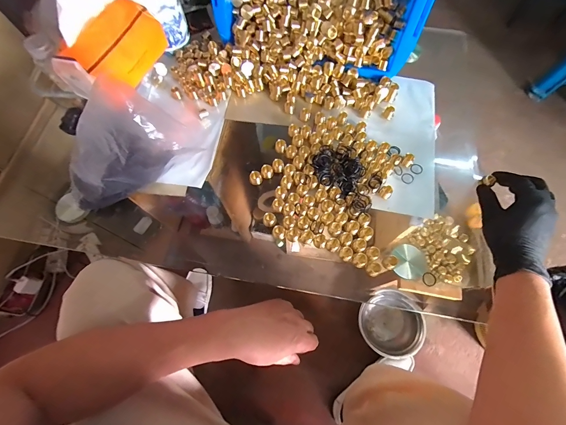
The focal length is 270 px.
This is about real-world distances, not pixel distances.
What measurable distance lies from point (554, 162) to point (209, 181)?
128.4cm

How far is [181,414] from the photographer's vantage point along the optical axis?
1.354ft

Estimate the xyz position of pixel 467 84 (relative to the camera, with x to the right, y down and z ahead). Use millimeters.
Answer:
(879, -612, 1268)

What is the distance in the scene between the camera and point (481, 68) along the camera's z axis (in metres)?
1.276

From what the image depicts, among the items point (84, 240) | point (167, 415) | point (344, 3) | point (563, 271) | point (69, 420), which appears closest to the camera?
point (69, 420)

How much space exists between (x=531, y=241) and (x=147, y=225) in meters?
0.986

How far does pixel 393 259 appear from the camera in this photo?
38.8 centimetres

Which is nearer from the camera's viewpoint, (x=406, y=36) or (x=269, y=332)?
(x=269, y=332)

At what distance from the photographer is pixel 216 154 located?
0.478 metres

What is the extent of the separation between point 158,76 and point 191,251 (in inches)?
22.91

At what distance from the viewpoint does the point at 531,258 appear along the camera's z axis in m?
0.342

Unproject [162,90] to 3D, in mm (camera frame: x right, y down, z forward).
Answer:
(-241, -244, 531)

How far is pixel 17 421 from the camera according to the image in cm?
26.5

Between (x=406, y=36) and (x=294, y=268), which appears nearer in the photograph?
(x=406, y=36)

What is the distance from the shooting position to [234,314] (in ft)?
1.128

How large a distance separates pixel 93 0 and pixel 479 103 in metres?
1.465

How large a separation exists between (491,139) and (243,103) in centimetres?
115.2

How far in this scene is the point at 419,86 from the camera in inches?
20.54

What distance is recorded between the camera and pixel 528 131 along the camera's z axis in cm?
112.0

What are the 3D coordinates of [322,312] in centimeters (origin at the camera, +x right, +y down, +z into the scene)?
(11.8, 30.1, 80.1)

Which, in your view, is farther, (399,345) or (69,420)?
(399,345)

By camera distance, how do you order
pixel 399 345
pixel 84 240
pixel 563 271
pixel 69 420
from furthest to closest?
pixel 84 240
pixel 399 345
pixel 563 271
pixel 69 420

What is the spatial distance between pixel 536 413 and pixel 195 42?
0.758 meters
